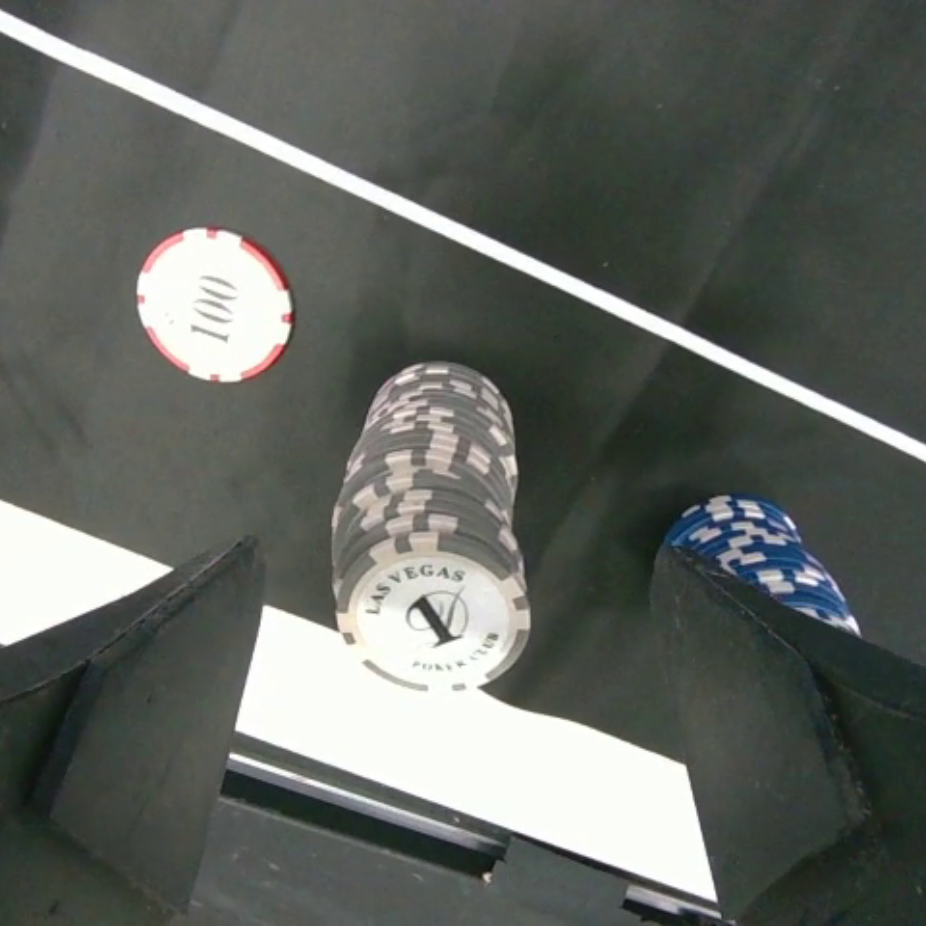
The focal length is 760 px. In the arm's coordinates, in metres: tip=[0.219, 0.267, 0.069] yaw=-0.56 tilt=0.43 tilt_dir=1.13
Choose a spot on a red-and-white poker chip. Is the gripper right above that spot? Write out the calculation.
Red-and-white poker chip: at (213, 290)
Where the gripper would land: (457, 555)
Offset right in the picture: about -0.066 m
Offset up in the picture: about 0.038 m
Picture right, in the arm's axes = (cos(yaw), sin(yaw)) = (cos(-0.56), sin(-0.56)) = (0.847, -0.531)
Picture up, in the arm's axes = (-sin(yaw), cos(yaw)) = (0.531, 0.847)
Move = offset right * picture right + offset up * picture up = -0.066 * (0.847, -0.531) + 0.038 * (0.531, 0.847) = (-0.036, 0.067) m
Target = tip + move = (0.219, 0.267) + (-0.036, 0.067) = (0.183, 0.334) m
Distance to move = sqrt((-0.036)^2 + 0.067^2) = 0.076 m
Lined up (within 0.02 m)? 0.076 >= 0.02, so no
